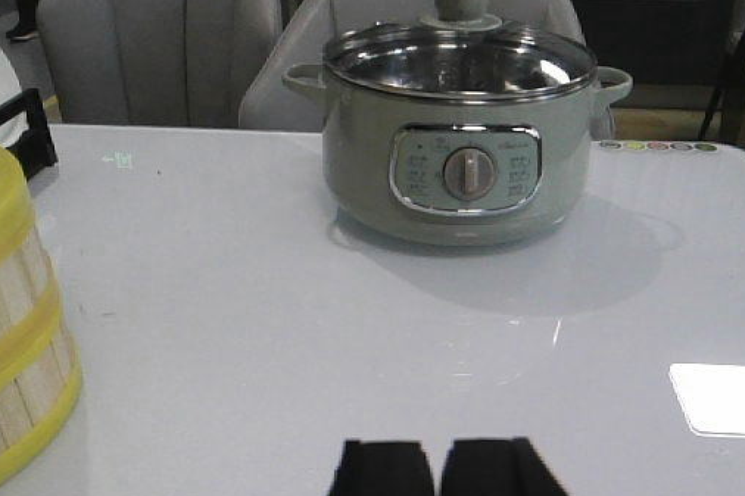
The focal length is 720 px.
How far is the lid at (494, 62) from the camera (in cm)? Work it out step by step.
True size ≈ 22.8 cm
Opposite edges: (327, 66), (595, 60)
Size in pixels = √((595 - 327)² + (66 - 60)²) = 268 px
Depth = focal length × true size / size in pixels = 720 × 22.8 / 268 = 61.3 cm
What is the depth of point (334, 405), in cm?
45.4
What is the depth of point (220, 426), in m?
0.438
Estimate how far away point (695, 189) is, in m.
0.762
